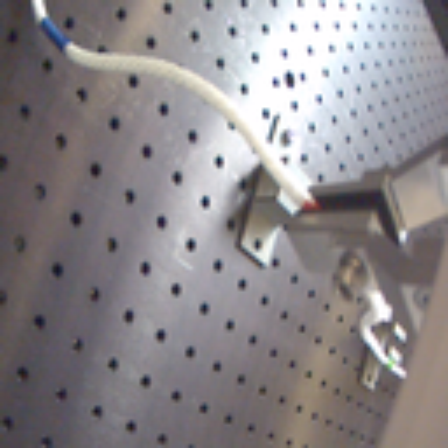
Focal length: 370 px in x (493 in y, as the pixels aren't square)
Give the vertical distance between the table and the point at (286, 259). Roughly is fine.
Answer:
0 centimeters
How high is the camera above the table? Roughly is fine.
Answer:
21 centimeters
